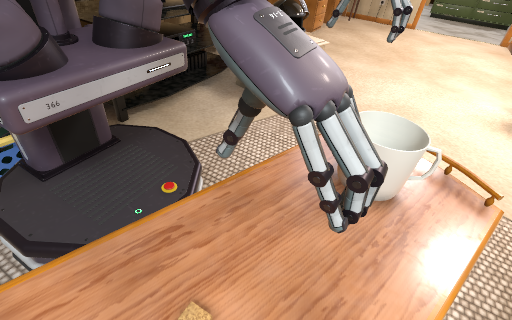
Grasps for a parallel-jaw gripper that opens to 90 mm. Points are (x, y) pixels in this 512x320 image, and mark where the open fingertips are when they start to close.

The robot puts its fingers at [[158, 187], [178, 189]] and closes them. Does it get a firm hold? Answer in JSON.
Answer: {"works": true}

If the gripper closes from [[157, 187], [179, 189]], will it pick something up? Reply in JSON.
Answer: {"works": true}

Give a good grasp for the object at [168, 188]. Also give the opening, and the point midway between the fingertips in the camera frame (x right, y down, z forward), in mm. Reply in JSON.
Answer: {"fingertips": [[157, 186], [180, 188]], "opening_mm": 71, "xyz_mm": [-272, 86, 865]}

